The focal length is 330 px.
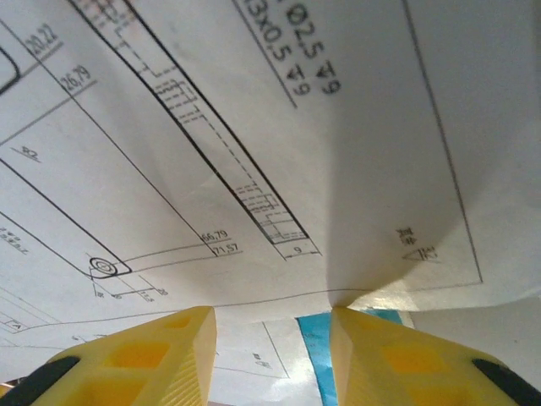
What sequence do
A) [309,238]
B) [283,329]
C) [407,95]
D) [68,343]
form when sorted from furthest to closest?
[68,343] → [283,329] → [309,238] → [407,95]

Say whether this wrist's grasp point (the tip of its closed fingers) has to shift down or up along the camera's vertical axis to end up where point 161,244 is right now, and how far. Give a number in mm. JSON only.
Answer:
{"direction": "up", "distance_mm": 23}

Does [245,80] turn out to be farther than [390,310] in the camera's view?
No

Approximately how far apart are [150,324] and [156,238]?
2.1 cm

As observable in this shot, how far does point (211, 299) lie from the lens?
0.101m

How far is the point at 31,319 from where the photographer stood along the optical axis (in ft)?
0.445

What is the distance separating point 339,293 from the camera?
0.085 m

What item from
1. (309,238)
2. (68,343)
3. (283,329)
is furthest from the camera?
(68,343)

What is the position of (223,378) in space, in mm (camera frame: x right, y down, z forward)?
(-20, 77, 145)

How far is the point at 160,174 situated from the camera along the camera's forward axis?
2.67 inches

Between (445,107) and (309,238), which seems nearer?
(445,107)

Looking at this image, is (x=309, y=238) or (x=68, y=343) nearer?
(x=309, y=238)

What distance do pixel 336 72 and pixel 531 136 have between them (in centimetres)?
3.1

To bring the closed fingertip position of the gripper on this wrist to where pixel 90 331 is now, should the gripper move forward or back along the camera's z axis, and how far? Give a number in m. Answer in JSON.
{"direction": "forward", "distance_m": 0.041}

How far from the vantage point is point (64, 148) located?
66 mm

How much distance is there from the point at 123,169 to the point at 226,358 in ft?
0.301

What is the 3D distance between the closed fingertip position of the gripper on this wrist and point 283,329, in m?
0.013

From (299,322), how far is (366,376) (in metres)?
0.040

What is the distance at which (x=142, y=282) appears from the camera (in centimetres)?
10.2

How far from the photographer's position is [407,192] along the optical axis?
0.060m

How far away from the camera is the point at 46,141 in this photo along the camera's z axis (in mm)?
66

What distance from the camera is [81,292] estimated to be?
0.373ft

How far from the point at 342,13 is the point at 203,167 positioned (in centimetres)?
3.5

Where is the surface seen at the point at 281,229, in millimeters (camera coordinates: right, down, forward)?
(3, 6, 72)

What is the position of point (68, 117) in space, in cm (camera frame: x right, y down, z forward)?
(-3.7, -1.6, 6.0)

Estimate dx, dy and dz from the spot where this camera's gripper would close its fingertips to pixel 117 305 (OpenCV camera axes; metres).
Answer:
(-0.054, 0.002, 0.022)

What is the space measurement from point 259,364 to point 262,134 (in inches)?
4.05
